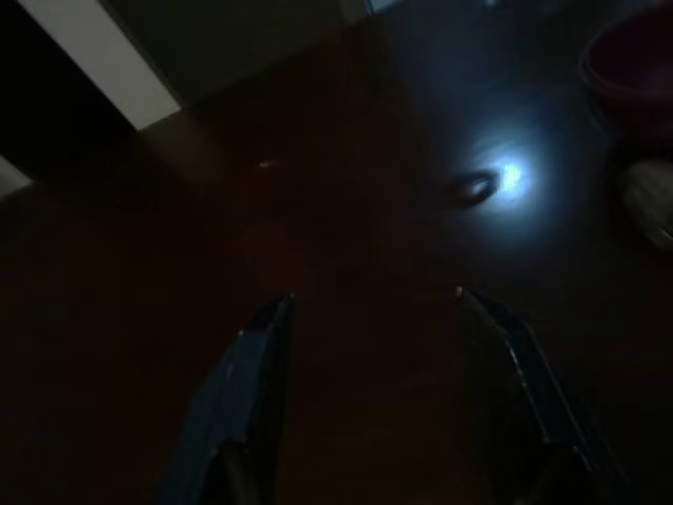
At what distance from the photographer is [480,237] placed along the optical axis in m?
0.270

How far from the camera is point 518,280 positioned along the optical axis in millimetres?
239

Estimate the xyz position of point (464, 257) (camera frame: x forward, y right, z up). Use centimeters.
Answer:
(26.6, 7.8, -0.3)

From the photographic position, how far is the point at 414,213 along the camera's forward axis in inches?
12.16

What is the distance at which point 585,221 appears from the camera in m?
0.244

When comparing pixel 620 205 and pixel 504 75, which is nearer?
pixel 620 205

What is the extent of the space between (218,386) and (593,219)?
0.240m

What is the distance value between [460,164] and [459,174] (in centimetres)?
1.1

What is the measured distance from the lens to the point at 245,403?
0.071 metres

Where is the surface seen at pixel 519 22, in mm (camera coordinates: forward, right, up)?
(418, 178, 225)

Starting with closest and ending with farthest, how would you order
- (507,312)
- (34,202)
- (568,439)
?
(568,439) → (507,312) → (34,202)

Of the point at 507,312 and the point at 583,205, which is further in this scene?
the point at 583,205

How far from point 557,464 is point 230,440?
50mm

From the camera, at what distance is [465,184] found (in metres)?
0.307

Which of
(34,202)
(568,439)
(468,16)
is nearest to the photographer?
(568,439)

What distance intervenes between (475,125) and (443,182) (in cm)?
6.5

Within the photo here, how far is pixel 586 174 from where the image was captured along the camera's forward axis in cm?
26.6

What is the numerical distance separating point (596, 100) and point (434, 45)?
25.7 cm

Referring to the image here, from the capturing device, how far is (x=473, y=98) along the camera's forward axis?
1.205 feet

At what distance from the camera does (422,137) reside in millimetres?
363

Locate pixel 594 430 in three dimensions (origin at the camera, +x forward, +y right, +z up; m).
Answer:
(0.067, 0.040, -0.028)

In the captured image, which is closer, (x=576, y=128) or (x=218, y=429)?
(x=218, y=429)

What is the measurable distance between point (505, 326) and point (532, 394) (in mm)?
16
